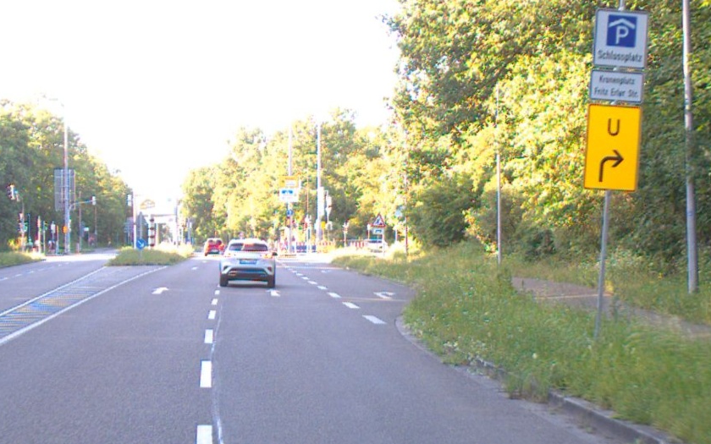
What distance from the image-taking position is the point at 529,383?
14136mm

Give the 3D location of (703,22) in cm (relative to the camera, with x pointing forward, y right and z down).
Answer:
(2764, 695, -380)

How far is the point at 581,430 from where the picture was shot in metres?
11.7

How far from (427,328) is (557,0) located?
507 inches

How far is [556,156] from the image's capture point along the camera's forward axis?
155ft

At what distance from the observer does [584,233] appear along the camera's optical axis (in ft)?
154

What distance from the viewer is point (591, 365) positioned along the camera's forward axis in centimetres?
1313

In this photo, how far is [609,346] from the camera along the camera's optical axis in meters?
13.8

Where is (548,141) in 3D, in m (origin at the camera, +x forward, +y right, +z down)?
(46.35, 6.50, -2.58)

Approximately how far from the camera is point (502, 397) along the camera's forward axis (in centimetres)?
1382

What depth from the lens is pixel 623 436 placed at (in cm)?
1125

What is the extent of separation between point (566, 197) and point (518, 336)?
1225 inches

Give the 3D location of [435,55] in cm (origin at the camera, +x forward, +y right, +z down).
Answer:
(3639, 212, -421)

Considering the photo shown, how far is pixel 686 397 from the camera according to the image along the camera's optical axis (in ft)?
34.9
